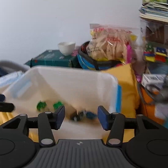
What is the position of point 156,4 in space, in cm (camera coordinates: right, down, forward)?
(23.1, -25.0, 24.4)

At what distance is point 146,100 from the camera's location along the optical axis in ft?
1.05

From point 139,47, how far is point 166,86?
0.39m

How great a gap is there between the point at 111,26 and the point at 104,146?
634 mm

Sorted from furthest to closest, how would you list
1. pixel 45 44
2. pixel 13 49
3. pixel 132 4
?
pixel 13 49 > pixel 45 44 > pixel 132 4

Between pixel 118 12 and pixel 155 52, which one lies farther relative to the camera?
pixel 118 12

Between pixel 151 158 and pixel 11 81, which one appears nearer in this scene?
pixel 151 158

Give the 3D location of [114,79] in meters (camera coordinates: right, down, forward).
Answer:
(0.074, -0.011, 0.275)

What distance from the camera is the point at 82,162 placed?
0.04m

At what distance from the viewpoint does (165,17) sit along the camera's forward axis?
24.5cm

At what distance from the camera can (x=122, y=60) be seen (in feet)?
1.62

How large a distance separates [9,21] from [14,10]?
112 millimetres

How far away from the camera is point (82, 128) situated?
169mm

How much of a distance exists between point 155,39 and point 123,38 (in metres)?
0.15

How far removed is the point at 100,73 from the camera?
299 mm

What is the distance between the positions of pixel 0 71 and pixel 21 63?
0.23 meters

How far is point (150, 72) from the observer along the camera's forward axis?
1.569ft

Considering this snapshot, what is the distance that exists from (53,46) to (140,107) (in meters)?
0.64

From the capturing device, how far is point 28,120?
0.269 ft

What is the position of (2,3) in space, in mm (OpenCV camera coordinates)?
(-673, -664, 582)

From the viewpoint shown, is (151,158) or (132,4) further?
(132,4)

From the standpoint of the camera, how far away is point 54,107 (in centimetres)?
36.8

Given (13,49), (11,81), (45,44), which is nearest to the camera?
(11,81)
